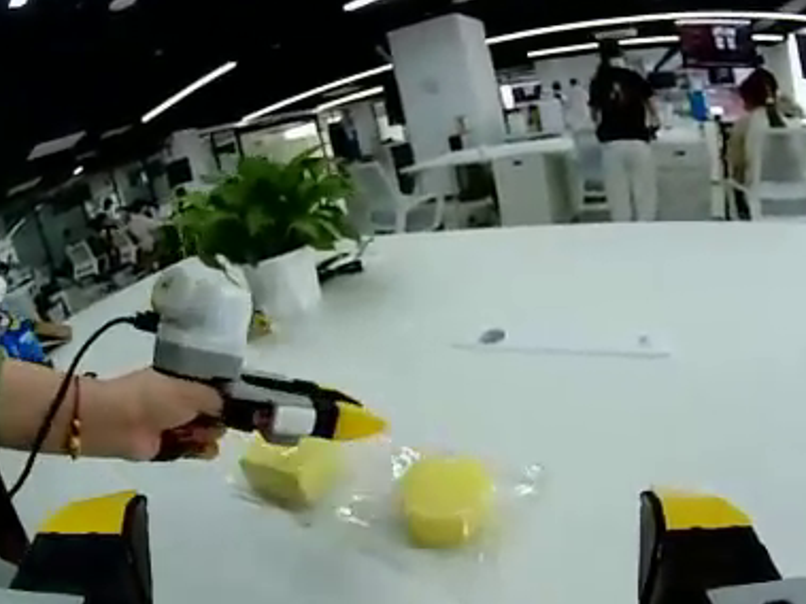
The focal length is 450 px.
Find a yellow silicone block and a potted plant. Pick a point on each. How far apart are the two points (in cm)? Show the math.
Yellow silicone block: at (445, 490), depth: about 33.2 cm
Potted plant: at (275, 213), depth: about 79.4 cm
Gap in the image plane: about 40.5 cm
Depth gap = 79.4 - 33.2 = 46.2 cm
Total distance = sqrt(gap in the image plane^2 + depth gap^2) = sqrt(40.5^2 + 46.2^2) = 61.4 cm
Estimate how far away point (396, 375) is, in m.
0.589
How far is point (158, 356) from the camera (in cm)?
27.6
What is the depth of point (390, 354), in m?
0.648
